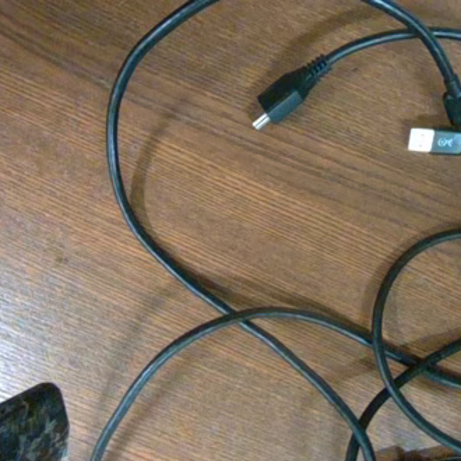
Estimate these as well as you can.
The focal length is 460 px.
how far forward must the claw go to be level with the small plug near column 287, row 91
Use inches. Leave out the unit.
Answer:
7.1
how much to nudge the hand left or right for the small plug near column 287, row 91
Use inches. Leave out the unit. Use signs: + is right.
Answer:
-0.1
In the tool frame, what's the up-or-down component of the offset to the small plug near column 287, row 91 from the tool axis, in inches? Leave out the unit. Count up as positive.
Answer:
+1.7
